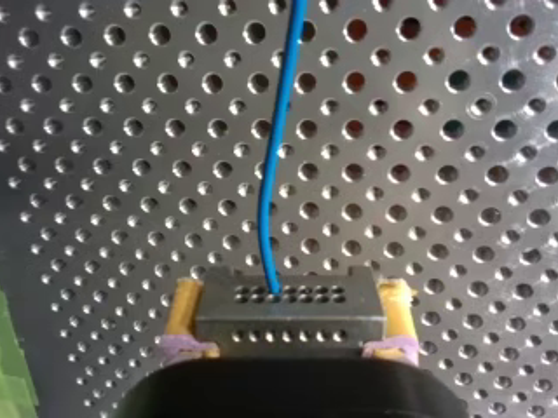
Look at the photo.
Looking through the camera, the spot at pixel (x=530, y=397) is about 10.9 inches away.
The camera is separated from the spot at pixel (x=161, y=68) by 8.9 inches.
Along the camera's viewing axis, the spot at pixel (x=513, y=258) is 9.4 inches out.
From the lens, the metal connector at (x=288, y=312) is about 4.5 inches away.
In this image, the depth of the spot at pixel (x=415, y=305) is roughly 10.3 inches.
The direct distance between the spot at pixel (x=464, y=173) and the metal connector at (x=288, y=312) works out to 5.5 inches.
